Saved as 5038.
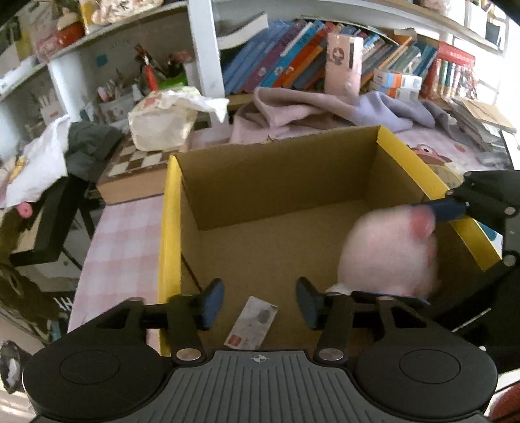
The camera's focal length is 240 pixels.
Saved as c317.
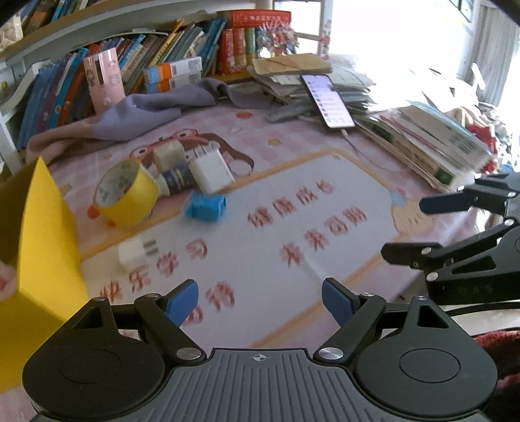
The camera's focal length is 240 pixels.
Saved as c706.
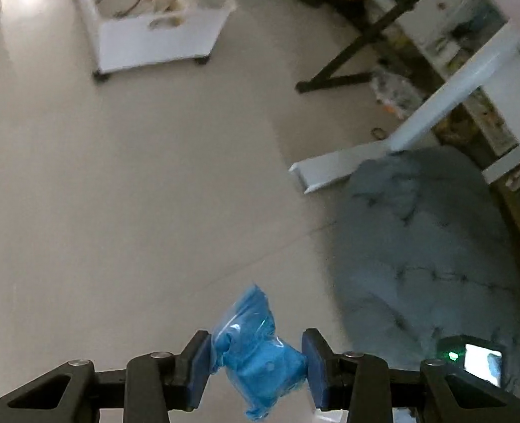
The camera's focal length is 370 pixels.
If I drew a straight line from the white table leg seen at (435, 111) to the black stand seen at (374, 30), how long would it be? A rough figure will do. 266 mm.
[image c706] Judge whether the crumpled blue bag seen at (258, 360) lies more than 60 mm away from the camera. Yes.
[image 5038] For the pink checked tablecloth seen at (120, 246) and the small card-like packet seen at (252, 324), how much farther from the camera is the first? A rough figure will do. 91 mm.
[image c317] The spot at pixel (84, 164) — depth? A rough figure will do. 380 mm.
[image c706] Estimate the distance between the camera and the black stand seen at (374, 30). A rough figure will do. 797 mm.
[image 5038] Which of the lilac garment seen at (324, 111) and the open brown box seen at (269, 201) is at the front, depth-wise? The open brown box.
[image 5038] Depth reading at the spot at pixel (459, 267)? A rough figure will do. 157 mm.
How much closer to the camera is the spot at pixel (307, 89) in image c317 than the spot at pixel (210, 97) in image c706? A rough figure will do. 298 mm.
